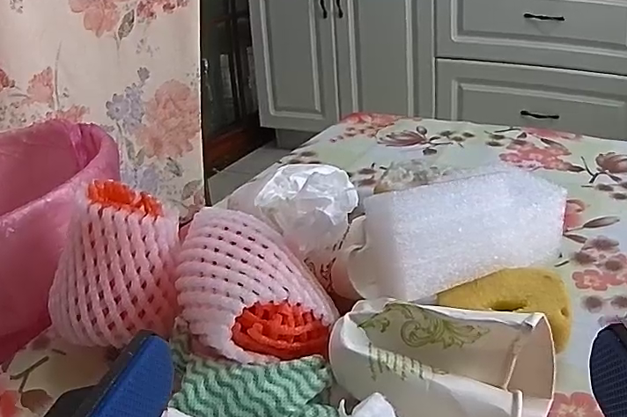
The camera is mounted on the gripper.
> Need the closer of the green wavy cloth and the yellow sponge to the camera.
green wavy cloth
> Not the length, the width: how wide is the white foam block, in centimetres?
5.1
